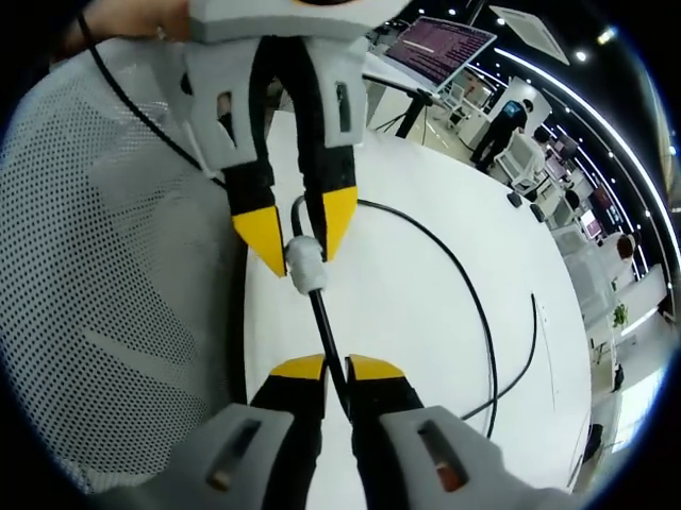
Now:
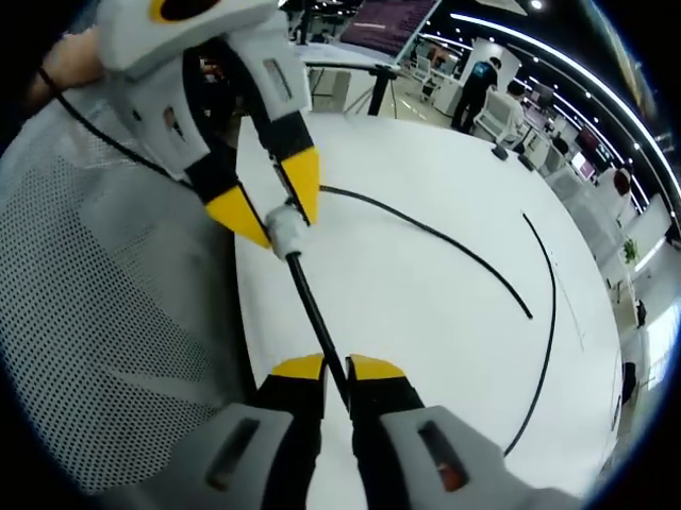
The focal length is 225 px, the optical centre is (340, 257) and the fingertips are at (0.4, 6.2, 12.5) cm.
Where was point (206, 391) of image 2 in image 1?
[191, 381]
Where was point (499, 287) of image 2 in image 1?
[482, 334]
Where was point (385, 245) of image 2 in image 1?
[397, 270]
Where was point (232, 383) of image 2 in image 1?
[220, 377]
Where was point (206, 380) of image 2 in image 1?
[192, 370]
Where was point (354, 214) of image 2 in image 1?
[373, 233]
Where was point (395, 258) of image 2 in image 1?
[403, 284]
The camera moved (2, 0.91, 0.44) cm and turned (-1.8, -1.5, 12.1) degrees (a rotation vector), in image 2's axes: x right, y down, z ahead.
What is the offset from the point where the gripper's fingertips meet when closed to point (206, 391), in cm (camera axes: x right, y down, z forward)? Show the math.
Match in image 1: (191, 381)
Lens distortion: too large to triangulate
Estimated depth ≈ 13.5 cm
Right of the camera ≈ -10.9 cm
Down from the camera ≈ 10.9 cm
Offset = (right, down, depth) − fingertips = (-10.9, 10.9, 13.5) − (0.4, 6.2, 12.5) = (-11.3, 4.7, 1.0) cm
Between the fingers? no
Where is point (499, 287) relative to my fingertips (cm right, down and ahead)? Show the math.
Match in image 1: (482, 334)
Lens distortion: too large to triangulate
Estimated depth ≈ 26.3 cm
Right of the camera ≈ 22.8 cm
Down from the camera ≈ 4.3 cm
Offset = (right, down, depth) − fingertips = (22.8, 4.3, 26.3) − (0.4, 6.2, 12.5) = (22.4, -1.9, 13.8) cm
Between the fingers? no
